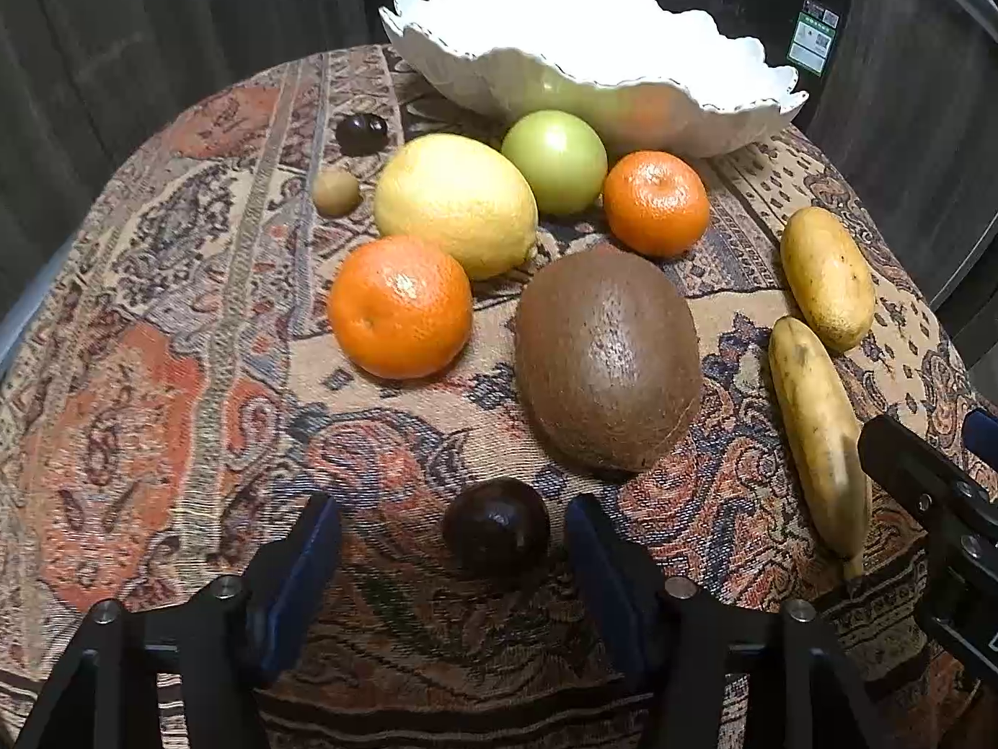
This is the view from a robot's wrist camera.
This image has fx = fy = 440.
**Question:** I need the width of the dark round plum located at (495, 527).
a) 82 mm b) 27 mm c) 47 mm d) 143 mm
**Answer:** b

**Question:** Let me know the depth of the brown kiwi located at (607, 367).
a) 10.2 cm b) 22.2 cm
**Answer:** a

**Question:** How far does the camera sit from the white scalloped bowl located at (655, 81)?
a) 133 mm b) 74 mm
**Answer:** a

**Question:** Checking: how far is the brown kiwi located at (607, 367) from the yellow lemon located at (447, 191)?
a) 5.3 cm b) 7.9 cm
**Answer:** b

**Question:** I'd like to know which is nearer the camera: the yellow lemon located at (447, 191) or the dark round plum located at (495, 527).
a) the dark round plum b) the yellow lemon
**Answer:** a

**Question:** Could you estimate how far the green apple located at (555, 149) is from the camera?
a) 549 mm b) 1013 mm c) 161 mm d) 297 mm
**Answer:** c

